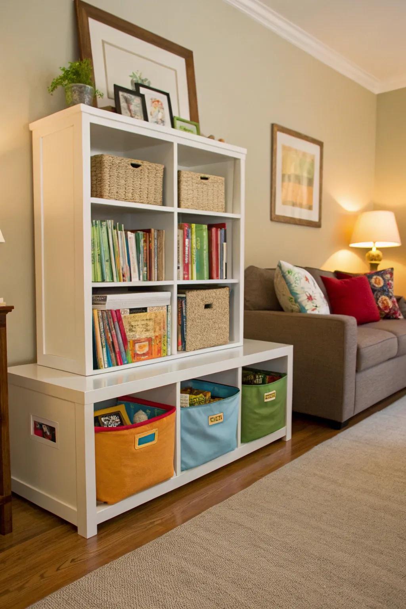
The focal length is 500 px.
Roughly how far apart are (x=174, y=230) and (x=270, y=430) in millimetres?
1088

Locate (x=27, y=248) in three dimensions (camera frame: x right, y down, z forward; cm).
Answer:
(-75, -24, 214)

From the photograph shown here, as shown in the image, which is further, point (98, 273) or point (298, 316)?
point (298, 316)

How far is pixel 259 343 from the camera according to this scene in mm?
2674

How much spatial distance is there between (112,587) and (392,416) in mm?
2148

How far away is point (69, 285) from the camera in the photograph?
1.92 m

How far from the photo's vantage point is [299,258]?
4047mm

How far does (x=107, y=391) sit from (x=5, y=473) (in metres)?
0.44

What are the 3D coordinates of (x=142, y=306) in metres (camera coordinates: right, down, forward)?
(-0.25, 0.01, 2.07)

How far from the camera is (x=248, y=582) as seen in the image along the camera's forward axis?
56.0 inches

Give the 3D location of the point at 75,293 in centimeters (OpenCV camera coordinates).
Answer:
(-48, -4, 188)

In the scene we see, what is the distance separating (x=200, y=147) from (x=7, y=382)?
131cm

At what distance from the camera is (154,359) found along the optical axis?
2.10 meters

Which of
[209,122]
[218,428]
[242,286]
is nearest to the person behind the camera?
[218,428]

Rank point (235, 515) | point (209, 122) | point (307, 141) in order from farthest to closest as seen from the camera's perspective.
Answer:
point (307, 141), point (209, 122), point (235, 515)

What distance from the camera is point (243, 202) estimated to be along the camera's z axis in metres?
2.49

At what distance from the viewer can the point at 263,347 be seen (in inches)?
99.8

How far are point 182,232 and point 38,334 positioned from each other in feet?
2.56

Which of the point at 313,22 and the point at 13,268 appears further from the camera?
the point at 313,22

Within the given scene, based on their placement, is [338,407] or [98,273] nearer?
[98,273]

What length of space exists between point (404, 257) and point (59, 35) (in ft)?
12.3

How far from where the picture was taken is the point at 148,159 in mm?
2289

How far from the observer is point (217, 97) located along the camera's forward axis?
3156 millimetres
